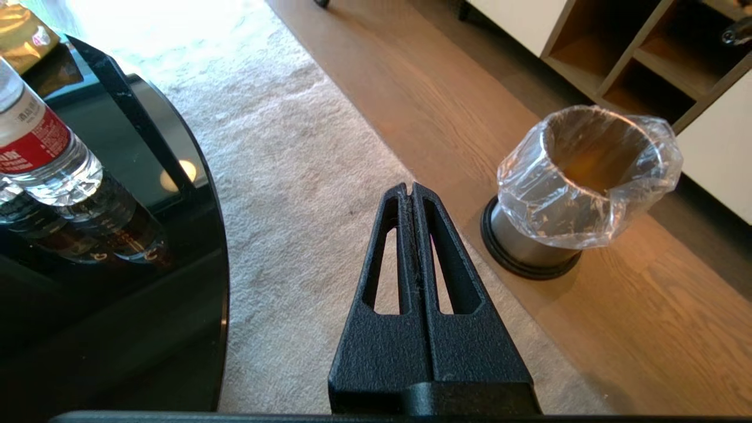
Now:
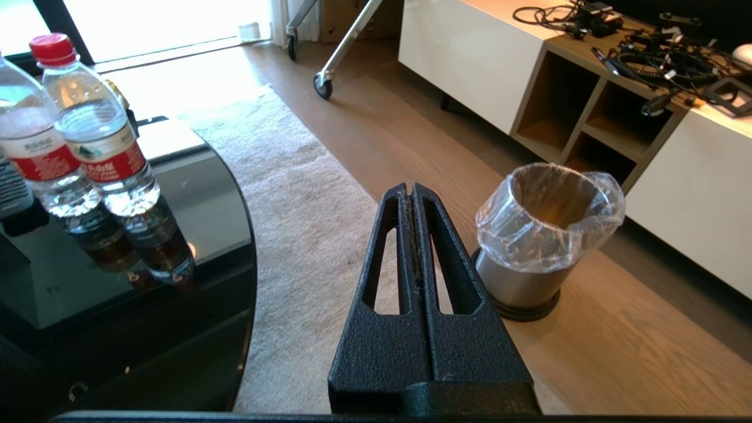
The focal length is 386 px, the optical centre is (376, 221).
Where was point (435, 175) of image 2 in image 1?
[449, 105]
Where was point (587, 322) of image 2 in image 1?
[609, 280]
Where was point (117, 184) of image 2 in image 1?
[34, 174]
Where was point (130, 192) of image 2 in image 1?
[56, 181]
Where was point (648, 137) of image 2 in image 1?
[717, 68]
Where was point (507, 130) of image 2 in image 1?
[538, 52]
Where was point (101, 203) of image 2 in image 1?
[25, 191]
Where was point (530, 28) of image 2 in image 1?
out of view
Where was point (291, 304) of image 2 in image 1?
[288, 260]
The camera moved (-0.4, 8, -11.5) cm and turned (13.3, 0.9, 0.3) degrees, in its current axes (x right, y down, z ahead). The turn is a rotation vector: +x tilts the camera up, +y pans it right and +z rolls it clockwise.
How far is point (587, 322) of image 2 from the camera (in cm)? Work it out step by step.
Match in image 1: (609, 280)
Lens distortion: small
Corrected for the turn = (609, 280) rotated by (-13.3, -0.9, -0.3) degrees = (616, 374)
Disparity in y = 374 − 322 = 52 px
Pixels from centre = 374 − 221 = 153 px
Depth = (focal length × move down − pixels from centre × move ahead) / disparity = (386 × 8 − 153 × (-11.5)) / 52 = (3088 − (-1759.5)) / 52 = 4847.5 / 52 = 93.2 cm
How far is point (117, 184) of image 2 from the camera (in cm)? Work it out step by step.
Match in image 1: (34, 174)
Lens distortion: small
Corrected for the turn = (34, 174) rotated by (-13.3, -0.9, -0.3) degrees = (23, 266)
Disparity in x = 23 − 117 = -94 px
Pixels from centre = 23 − 376 = -353 px
Depth = (focal length × move right − pixels from centre × move ahead) / disparity = (386 × (-0.4) − (-353) × (-11.5)) / (-94) = (-154.4 − 4059.5) / (-94) = -4213.9 / (-94) = 44.8 cm
